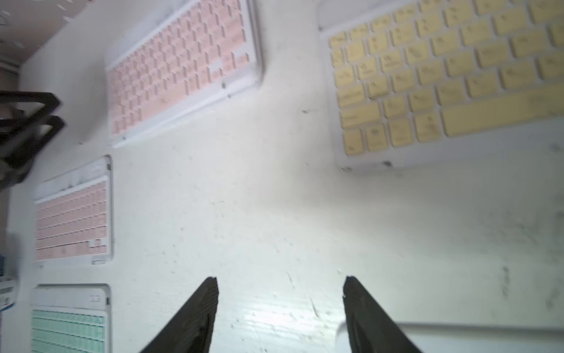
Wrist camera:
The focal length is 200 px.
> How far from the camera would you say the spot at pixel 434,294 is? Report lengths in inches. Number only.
5.4
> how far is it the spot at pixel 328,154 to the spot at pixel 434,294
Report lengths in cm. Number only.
12.0
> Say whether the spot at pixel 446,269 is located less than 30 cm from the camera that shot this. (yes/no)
Yes.
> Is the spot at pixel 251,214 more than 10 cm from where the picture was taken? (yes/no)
Yes.
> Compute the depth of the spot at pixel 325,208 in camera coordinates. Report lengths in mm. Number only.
172
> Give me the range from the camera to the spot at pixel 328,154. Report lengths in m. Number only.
0.174
